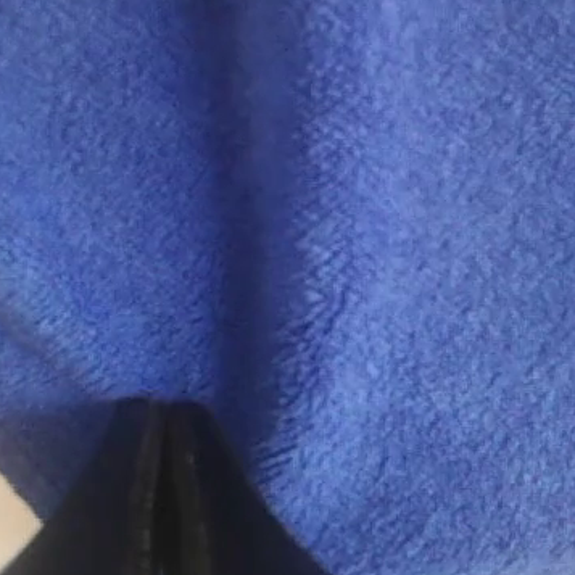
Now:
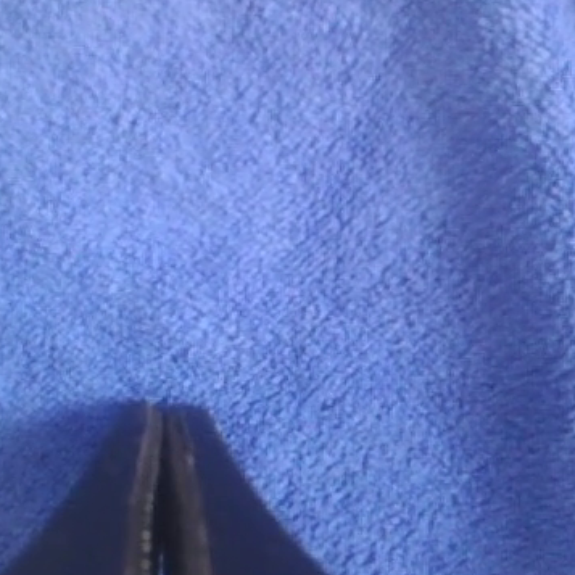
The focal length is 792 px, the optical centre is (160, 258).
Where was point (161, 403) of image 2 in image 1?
moved
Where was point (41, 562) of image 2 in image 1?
on the gripper
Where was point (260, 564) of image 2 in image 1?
on the gripper
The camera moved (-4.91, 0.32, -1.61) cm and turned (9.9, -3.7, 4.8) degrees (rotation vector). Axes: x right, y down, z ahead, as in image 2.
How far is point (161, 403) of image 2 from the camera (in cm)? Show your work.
Match in image 1: it moved, so can't triangulate
Depth ~ 11.4 cm
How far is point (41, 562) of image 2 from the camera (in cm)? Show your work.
Match in image 1: it moves with the camera, so can't triangulate
Depth ~ 7.5 cm
